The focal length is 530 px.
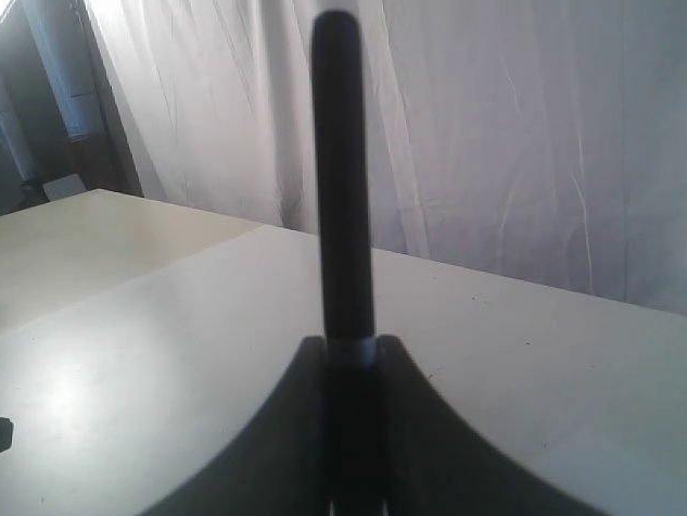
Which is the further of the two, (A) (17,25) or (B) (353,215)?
(A) (17,25)

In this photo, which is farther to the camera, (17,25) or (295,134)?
(17,25)

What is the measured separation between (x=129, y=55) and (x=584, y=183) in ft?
5.957

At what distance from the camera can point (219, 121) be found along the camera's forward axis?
159.7 cm

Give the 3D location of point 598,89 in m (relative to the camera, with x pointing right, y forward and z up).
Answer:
(0.328, 0.687, 0.217)

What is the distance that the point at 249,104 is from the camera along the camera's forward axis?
1423 mm

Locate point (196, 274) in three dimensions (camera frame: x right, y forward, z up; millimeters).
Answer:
(-304, 1113, -33)

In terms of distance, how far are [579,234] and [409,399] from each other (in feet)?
2.547

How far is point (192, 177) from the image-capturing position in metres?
1.948

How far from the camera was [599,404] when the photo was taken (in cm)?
52.6

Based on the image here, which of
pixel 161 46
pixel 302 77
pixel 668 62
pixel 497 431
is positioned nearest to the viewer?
pixel 497 431

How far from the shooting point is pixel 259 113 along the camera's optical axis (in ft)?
4.573

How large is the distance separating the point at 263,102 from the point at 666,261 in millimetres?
991

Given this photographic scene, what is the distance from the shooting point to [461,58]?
0.833m

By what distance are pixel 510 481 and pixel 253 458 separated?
0.109ft

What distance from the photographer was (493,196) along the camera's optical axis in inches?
34.89

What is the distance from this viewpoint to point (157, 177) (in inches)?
89.09

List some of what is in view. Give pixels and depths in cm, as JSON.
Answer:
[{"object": "brush handle", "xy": [340, 161], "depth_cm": 9.0}]
